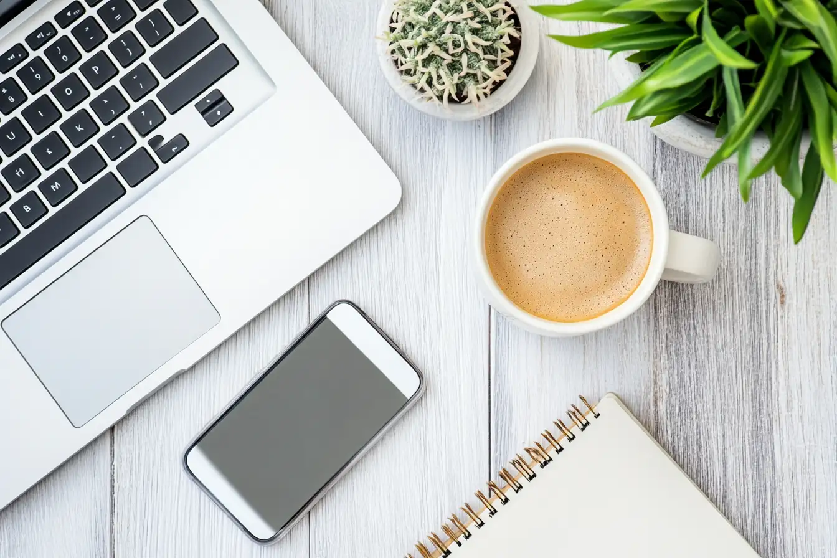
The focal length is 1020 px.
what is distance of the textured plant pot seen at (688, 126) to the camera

Close to 48.1 cm.

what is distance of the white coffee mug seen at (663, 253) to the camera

Close to 50.6 cm.

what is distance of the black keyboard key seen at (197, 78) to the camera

Close to 54.7 cm.

